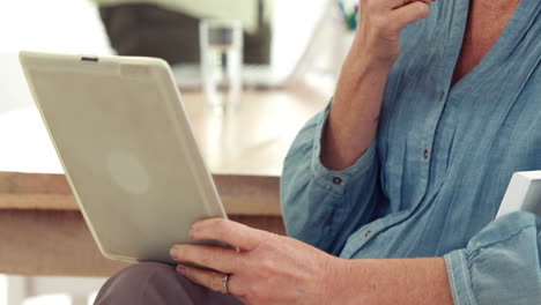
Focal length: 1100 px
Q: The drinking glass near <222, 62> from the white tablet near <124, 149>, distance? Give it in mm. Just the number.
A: 1121
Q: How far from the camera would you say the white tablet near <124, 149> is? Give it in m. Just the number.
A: 1.037
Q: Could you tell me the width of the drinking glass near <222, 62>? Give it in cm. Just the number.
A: 7.5
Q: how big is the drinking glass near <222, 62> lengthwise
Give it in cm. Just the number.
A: 17.0
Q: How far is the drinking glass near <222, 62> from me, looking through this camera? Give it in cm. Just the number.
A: 214.3
